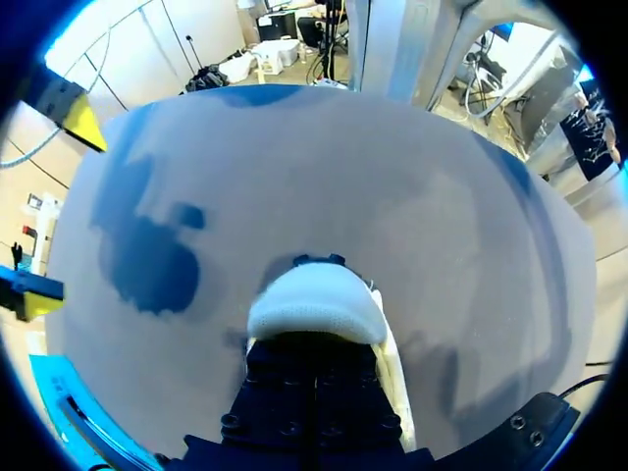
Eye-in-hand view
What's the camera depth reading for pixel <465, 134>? Along the camera's viewing axis, pixel <465, 134> is 8.7 in out.
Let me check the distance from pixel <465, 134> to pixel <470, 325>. The 3D distance between pixel <465, 134> and pixel <470, 325> comes to 10.5 in.
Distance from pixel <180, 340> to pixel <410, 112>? A string stretched from pixel <410, 112> to pixel <180, 340> would measure 16.0 in.
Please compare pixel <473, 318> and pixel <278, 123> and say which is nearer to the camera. Of pixel <473, 318> and pixel <278, 123>, nearest the camera position is pixel <473, 318>.
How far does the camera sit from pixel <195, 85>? From where the picture was taken, pixel <195, 85> is about 52.5 in away.
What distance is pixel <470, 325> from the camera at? As far as I can tell, pixel <470, 325> is 6.0 in from the camera.
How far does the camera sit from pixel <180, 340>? The distance between the lens and pixel <180, 340> is 6.3 in.
